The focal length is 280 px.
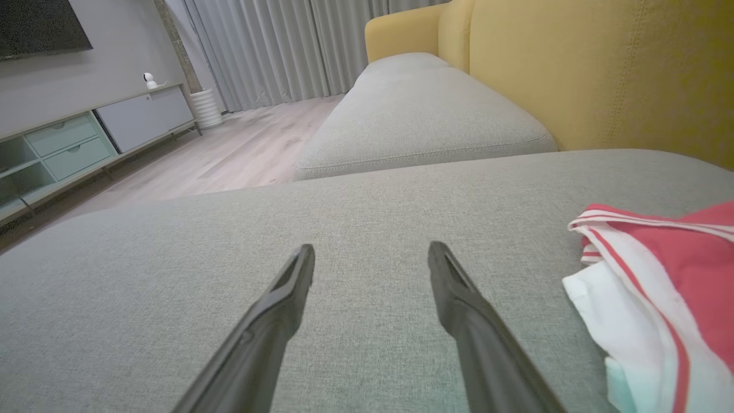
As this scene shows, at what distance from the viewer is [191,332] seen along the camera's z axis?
202 millimetres

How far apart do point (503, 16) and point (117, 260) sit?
110.4 cm

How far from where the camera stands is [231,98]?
3.547 metres

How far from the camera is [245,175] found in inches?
62.74

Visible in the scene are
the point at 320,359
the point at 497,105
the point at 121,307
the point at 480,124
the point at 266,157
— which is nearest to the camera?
the point at 320,359

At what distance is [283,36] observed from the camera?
123.42 inches

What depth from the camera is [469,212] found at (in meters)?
0.265

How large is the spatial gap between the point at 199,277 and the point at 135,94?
264.0 cm

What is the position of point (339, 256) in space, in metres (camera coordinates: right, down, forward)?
(-0.024, 0.022, 0.241)

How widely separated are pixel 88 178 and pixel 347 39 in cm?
277.0

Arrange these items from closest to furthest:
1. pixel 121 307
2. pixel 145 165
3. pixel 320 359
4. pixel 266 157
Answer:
pixel 320 359
pixel 121 307
pixel 266 157
pixel 145 165

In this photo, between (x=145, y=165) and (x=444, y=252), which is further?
(x=145, y=165)

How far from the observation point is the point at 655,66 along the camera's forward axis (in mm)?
381

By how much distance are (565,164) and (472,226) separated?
18.9 cm

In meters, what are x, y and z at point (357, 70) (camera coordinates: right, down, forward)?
(-0.119, -1.862, 3.280)

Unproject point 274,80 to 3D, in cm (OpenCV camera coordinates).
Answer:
(-112.2, -180.8, 339.9)

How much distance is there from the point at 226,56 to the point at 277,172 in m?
2.718

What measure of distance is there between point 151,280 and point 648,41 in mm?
682

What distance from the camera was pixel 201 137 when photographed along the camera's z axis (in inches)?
106.74

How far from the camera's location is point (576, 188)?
278mm

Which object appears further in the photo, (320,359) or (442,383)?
(320,359)

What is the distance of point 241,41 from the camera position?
125.04 inches
